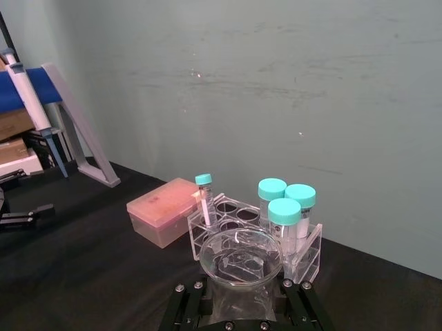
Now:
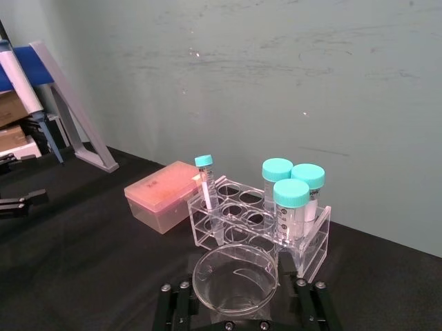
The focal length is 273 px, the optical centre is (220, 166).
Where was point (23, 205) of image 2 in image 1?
[31, 218]
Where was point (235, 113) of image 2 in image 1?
[233, 131]
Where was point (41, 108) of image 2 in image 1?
[49, 125]
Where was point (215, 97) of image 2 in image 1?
[215, 116]
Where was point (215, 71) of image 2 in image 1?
[215, 91]
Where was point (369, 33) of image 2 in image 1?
[360, 61]
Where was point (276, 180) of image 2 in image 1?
[271, 199]
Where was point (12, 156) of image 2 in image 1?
[22, 172]
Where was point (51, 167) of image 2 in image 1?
[54, 181]
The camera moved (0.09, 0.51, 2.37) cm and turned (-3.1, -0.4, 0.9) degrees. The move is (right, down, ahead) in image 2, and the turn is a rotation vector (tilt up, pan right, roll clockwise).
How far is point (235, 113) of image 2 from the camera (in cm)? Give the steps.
In image 1: (233, 131)
Lens distortion: small
Without the rotation = (233, 131) rotated by (3.1, 0.4, -0.9) degrees = (234, 116)
Shift in y = 116 - 113 = 3 px, too small to triangulate
Estimated depth ≈ 78.1 cm
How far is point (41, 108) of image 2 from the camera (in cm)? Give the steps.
In image 1: (49, 125)
Lens distortion: small
Without the rotation = (49, 125) rotated by (3.1, 0.4, -0.9) degrees = (49, 113)
Shift in x = 49 - 41 = 8 px, too small to triangulate
Estimated depth ≈ 48.1 cm
